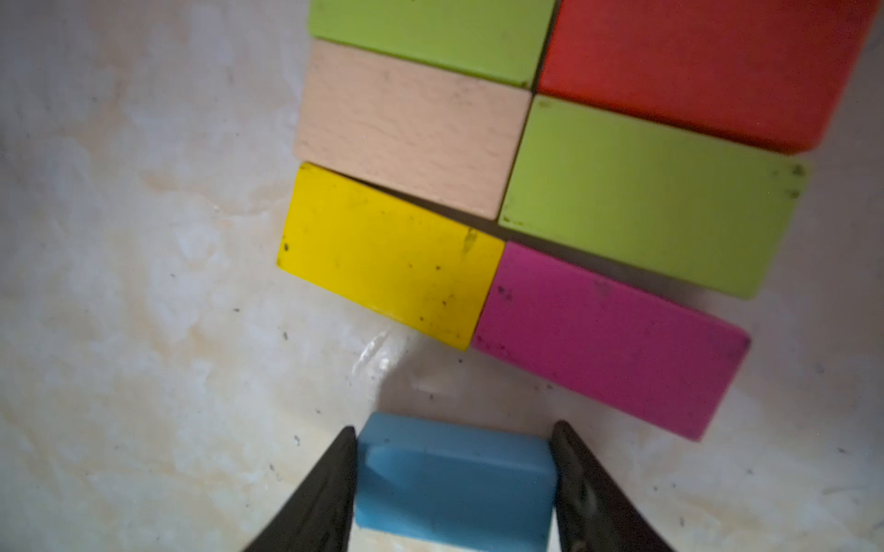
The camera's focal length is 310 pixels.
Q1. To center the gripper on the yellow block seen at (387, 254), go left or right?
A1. left

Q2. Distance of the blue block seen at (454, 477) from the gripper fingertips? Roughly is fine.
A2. 9 millimetres

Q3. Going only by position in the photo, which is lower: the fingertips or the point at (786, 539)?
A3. the point at (786, 539)

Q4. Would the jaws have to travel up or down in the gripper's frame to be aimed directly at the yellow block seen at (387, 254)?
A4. up

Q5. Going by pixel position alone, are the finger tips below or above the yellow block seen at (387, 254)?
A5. below

